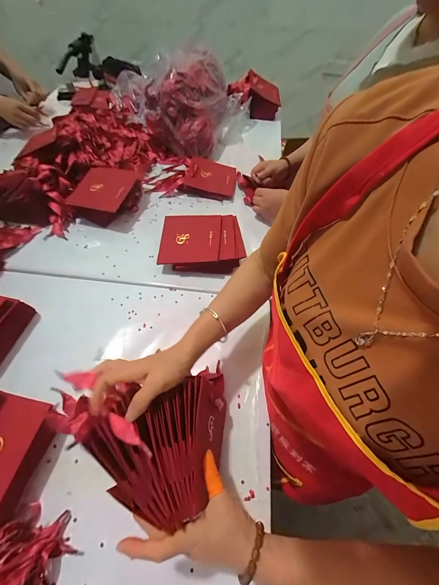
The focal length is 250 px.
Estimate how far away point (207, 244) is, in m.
0.566
